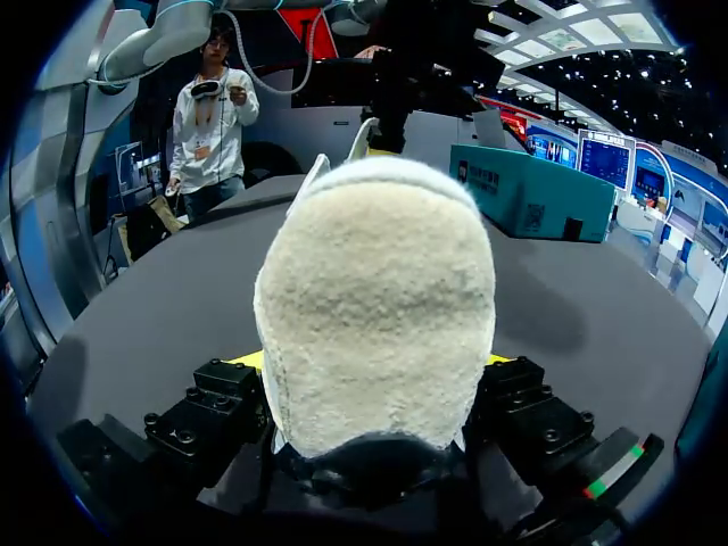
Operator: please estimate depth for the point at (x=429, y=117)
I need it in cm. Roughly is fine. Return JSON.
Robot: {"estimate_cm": 220}
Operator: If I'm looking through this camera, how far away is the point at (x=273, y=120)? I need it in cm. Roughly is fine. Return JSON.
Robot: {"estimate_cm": 212}
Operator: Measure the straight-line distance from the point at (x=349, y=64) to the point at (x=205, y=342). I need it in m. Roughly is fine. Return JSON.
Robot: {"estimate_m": 2.85}
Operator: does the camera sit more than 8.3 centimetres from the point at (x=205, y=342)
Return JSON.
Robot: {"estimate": true}
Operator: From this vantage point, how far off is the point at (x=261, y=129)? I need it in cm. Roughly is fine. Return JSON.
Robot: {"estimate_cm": 214}
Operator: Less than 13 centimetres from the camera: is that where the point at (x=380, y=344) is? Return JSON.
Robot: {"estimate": true}
